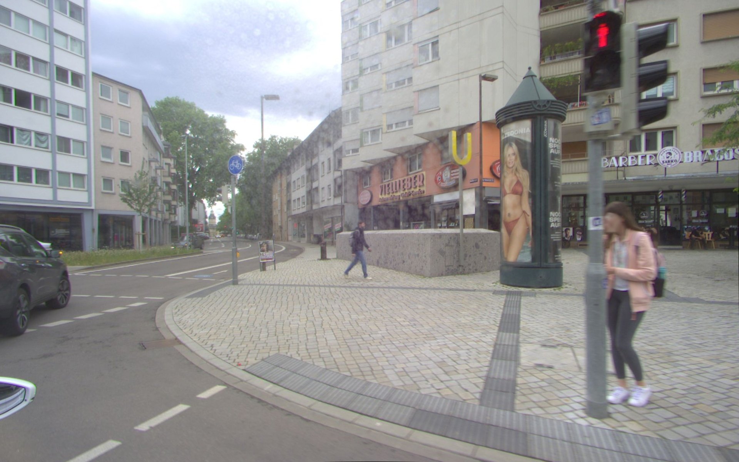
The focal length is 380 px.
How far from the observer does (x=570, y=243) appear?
2205cm

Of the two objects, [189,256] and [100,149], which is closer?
[189,256]

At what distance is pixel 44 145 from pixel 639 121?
40.3 metres

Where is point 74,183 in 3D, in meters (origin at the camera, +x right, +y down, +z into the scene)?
(-25.52, -4.52, 32.67)

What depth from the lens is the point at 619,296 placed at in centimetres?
336

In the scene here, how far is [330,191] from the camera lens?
42.1m

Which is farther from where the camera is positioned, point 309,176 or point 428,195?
point 309,176

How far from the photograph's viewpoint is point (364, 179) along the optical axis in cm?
3606

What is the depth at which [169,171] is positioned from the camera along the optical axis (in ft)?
184

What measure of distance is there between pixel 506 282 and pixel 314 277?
20.4 ft

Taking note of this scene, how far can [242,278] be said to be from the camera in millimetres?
14045

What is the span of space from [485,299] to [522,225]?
2436mm

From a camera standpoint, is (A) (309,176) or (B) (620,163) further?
(A) (309,176)

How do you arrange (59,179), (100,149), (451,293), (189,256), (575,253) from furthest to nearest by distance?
(100,149), (59,179), (189,256), (575,253), (451,293)

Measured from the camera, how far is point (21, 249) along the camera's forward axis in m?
6.65

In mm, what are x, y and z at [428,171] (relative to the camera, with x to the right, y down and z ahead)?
(3894, -4255, 24992)

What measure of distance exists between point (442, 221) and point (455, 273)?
12.1 metres

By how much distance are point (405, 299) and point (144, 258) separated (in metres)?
18.5

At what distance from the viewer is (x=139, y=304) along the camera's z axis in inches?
342

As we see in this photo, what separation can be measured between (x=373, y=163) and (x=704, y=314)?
26966 millimetres

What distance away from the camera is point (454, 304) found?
25.0 ft

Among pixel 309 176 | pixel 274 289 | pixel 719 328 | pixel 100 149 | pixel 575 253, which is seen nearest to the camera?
pixel 719 328

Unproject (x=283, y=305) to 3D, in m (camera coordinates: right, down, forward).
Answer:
(-1.87, 1.40, 8.12)
